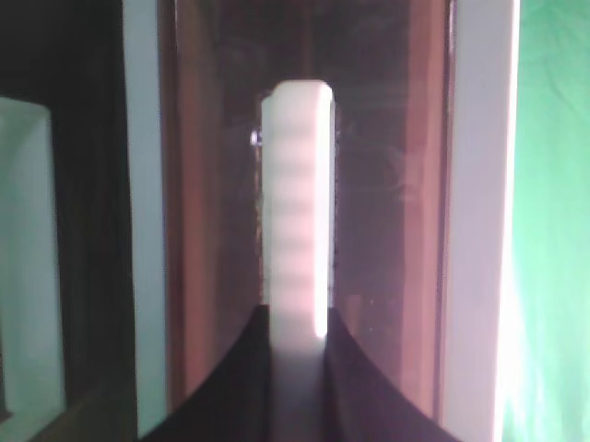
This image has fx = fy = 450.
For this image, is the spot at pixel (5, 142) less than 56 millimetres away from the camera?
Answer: No.
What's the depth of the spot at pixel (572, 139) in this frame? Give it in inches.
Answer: 11.4 inches.
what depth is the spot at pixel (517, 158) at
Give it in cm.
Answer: 29.6 centimetres.
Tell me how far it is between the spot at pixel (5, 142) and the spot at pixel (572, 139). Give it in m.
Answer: 0.304 metres.
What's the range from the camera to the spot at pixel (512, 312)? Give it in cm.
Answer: 30.5 centimetres.
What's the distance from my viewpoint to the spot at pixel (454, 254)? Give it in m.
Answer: 0.114 metres.
